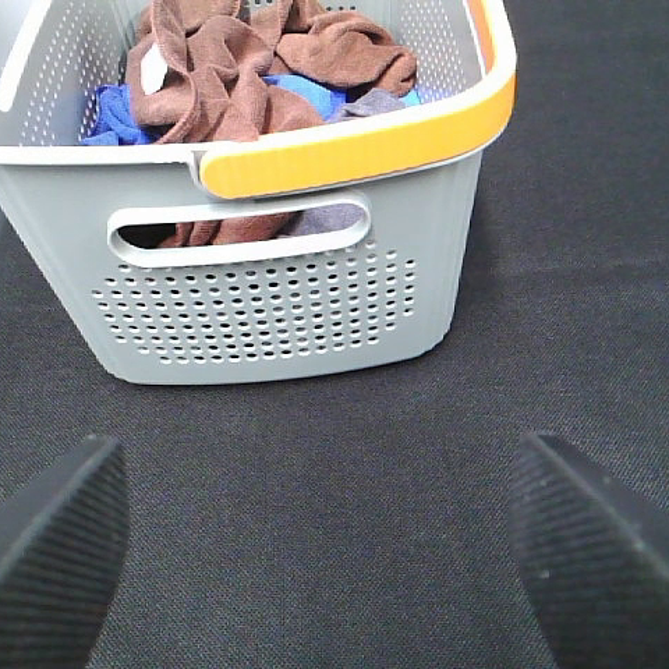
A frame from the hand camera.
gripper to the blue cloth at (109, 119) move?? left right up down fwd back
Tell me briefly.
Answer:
It's 5.6 inches left, 0.8 inches up and 16.0 inches forward.
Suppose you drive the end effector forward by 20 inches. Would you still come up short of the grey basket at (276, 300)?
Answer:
No.
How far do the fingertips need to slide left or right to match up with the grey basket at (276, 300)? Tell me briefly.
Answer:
Estimate: 0.7 inches left.
